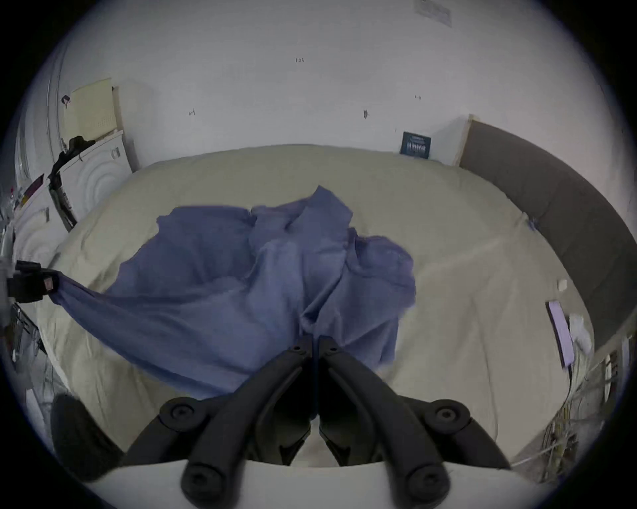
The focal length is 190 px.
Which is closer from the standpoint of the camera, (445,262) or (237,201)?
(445,262)

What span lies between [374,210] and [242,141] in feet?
3.217

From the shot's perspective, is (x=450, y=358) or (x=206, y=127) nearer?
(x=450, y=358)

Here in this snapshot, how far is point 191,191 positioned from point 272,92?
751 mm

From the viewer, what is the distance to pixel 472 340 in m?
0.179

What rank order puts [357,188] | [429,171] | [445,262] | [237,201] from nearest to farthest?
[445,262]
[237,201]
[357,188]
[429,171]

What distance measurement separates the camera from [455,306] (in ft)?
0.714

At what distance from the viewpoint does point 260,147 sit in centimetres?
80.6

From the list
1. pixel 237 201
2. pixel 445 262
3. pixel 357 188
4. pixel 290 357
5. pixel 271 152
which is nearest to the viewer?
pixel 290 357

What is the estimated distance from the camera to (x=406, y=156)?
0.851 metres

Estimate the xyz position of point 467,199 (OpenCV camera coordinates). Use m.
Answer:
(0.464, -0.172, 0.454)

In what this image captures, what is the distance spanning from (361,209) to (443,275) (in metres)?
0.203

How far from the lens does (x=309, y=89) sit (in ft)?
2.368

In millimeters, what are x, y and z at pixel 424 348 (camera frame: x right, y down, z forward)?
(124, 109, 182)

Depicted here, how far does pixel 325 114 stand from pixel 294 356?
1083 mm

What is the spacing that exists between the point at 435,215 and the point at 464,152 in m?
0.846

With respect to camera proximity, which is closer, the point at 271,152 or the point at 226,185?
the point at 226,185

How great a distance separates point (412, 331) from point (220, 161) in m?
0.822

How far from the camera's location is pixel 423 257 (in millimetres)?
279

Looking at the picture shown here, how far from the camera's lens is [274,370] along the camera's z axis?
0.071 meters

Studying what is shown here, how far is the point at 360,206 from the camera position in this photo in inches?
14.96

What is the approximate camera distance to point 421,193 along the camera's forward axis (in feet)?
1.499

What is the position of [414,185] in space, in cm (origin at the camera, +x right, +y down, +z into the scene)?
(28.6, -20.6, 49.2)
